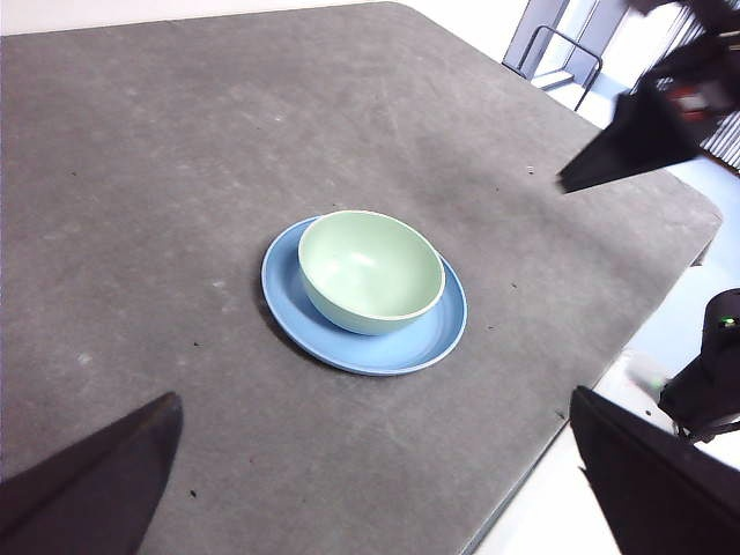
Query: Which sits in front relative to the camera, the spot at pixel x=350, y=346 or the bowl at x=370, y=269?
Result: the spot at pixel x=350, y=346
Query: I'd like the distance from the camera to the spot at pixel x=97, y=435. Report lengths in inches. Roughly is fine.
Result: 4 in
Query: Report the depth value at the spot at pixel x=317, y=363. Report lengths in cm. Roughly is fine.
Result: 45 cm
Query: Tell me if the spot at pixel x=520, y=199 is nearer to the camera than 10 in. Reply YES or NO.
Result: NO
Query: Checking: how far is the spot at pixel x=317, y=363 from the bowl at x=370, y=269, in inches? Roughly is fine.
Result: 5 in
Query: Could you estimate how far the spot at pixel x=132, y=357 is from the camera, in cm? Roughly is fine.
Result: 41 cm
